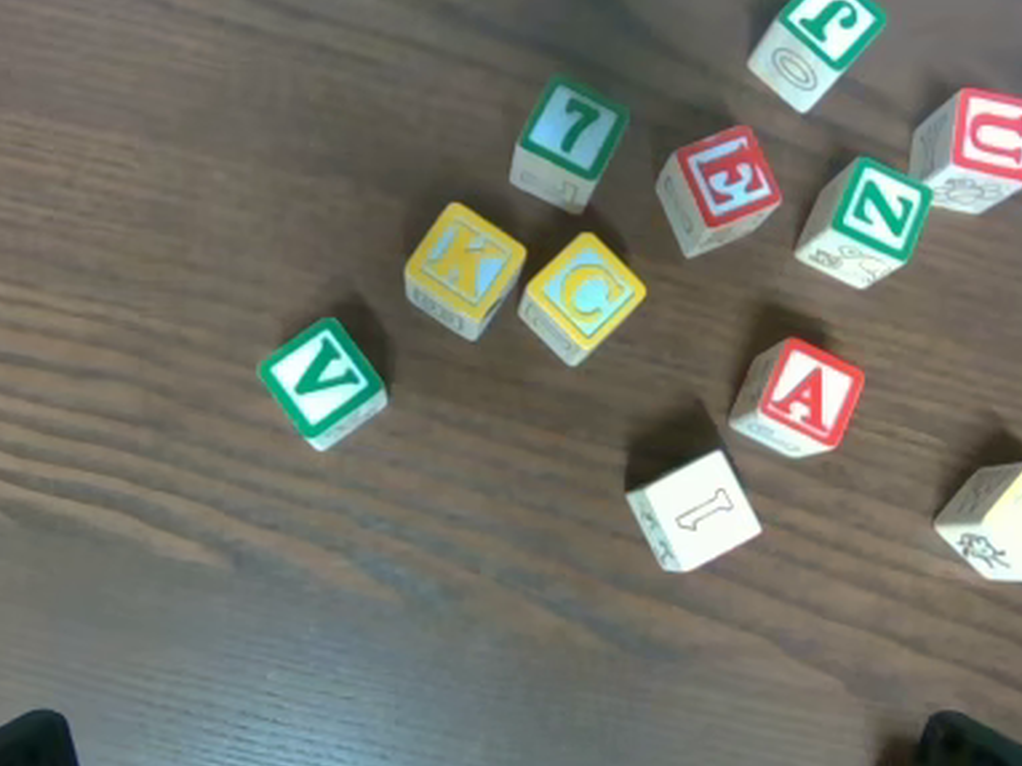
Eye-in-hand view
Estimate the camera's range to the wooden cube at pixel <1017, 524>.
28.5 centimeters

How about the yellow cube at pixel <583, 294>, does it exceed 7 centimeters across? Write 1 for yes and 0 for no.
0

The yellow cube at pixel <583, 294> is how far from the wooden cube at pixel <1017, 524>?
16.3 centimeters

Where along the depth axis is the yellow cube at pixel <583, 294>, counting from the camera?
28.3 centimeters

